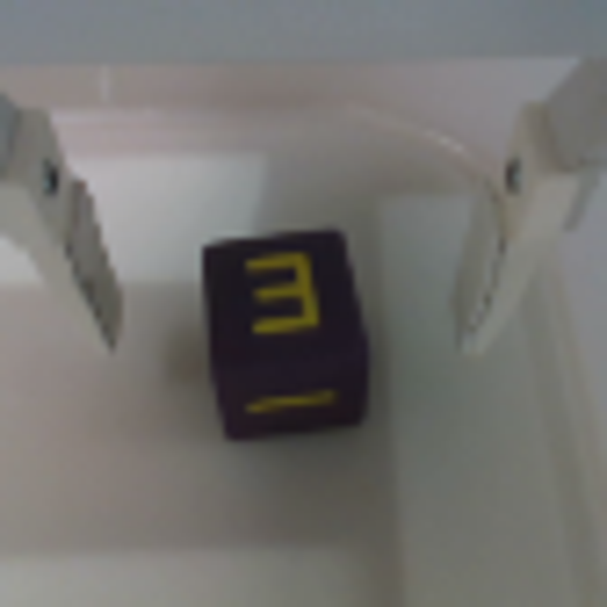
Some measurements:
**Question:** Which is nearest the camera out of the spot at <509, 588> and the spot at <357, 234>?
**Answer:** The spot at <509, 588>.

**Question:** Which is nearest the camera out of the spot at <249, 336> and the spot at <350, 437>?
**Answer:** The spot at <249, 336>.

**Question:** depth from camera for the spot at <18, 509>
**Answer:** 17.2 centimetres.

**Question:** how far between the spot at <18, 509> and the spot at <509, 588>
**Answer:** 10.8 centimetres.

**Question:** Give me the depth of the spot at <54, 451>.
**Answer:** 18.0 centimetres.

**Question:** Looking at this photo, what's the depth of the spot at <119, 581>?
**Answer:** 16.2 centimetres.

